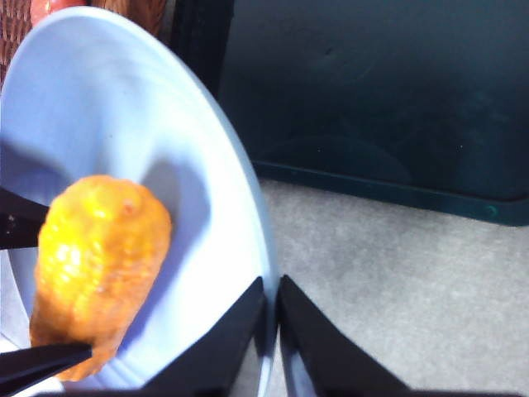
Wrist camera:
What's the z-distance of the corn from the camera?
142 mm
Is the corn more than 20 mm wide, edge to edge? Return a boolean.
True
